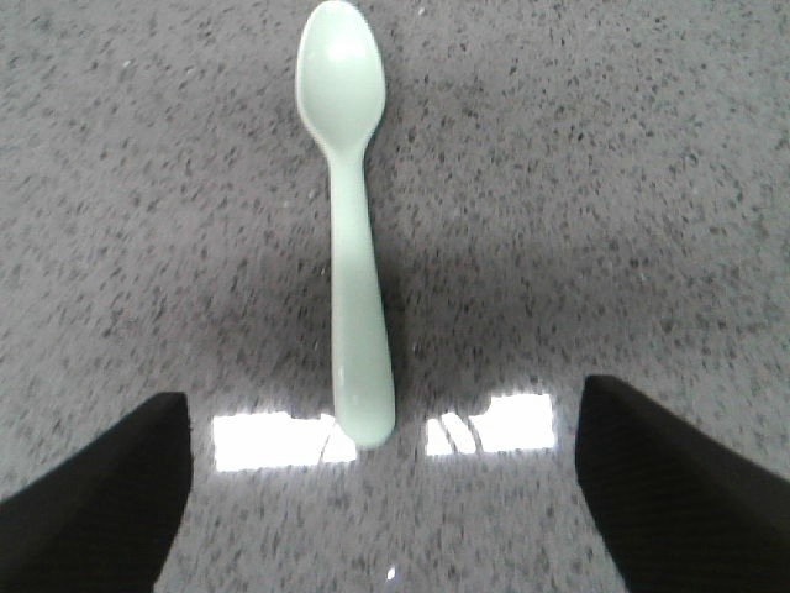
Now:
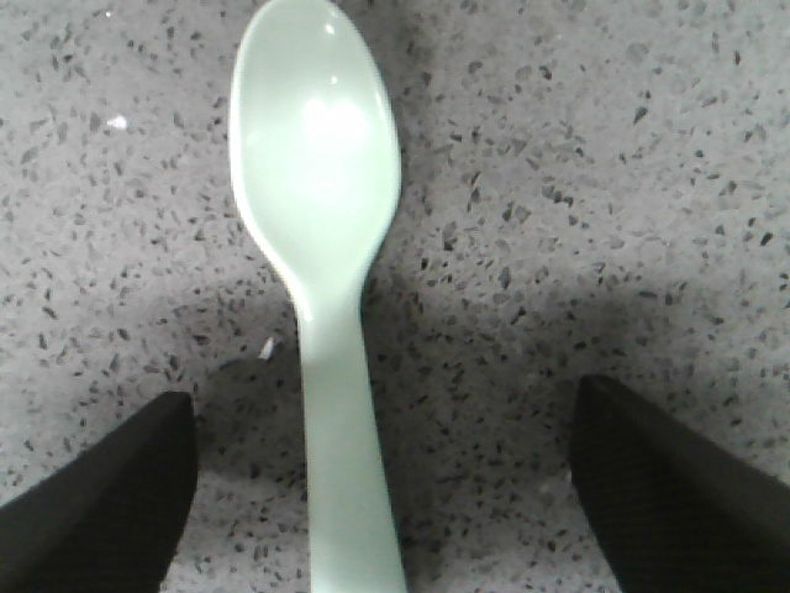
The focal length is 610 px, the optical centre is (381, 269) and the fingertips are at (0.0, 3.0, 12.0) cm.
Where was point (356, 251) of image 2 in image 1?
[361, 131]
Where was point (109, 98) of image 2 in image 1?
[229, 55]
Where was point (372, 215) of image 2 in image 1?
[370, 109]
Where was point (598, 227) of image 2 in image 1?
[491, 130]
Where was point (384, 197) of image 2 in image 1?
[376, 98]
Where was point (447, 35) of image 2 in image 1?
[411, 26]
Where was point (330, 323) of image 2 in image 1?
[347, 169]
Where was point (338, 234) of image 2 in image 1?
[352, 121]
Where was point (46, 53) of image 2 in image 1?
[196, 31]
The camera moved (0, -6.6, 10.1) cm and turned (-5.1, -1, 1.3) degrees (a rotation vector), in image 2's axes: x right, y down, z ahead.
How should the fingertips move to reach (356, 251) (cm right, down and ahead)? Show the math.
Same point in image 1: (361, 131)
Lens distortion: small
Corrected for the turn = (361, 131) rotated by (5.1, 1, -1.3) degrees = (367, 73)
Parallax in y = 73 - 251 = -178 px
Pixels from centre = 73 - 269 = -196 px
Depth = (focal length * move down - pixels from centre * move ahead) / parallax = (610 * (-6.6) - (-196) * 10.1) / (-178) = (-4026 - (-1979.6)) / (-178) = -2046.4 / (-178) = 11.5 cm
Right of the camera = (x - centre x) * depth / focal length = (356 - 381) * 11.5 / 610 = -0.5 cm
Down from the camera = (y - centre y) * depth / focal length = (251 - 269) * 11.5 / 610 = -0.3 cm
From the fingertips = (right, down, depth) - fingertips = (-0.5, -0.3, 11.5) - (0.0, 3.0, 12.0) = (-0.5, -3.3, -0.5) cm
Between the fingers? no
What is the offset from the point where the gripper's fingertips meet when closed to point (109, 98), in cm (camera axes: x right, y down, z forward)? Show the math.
Same point in image 1: (229, 55)
Lens distortion: small
Corrected for the turn = (229, 55) rotated by (5.1, 1, -1.3) degrees = (229, -3)
Parallax in x = 229 - 109 = 120 px
Pixels from centre = 229 - 381 = -152 px
Depth = (focal length * move right - pixels from centre * move ahead) / parallax = (610 * 0 - (-152) * 10.1) / 120 = (0 - (-1535.2)) / 120 = 1535.2 / 120 = 12.8 cm
Right of the camera = (x - centre x) * depth / focal length = (109 - 381) * 12.8 / 610 = -5.7 cm
Down from the camera = (y - centre y) * depth / focal length = (98 - 269) * 12.8 / 610 = -3.6 cm
From the fingertips = (right, down, depth) - fingertips = (-5.7, -3.6, 12.8) - (0.0, 3.0, 12.0) = (-5.7, -6.6, 0.8) cm
Between the fingers? no
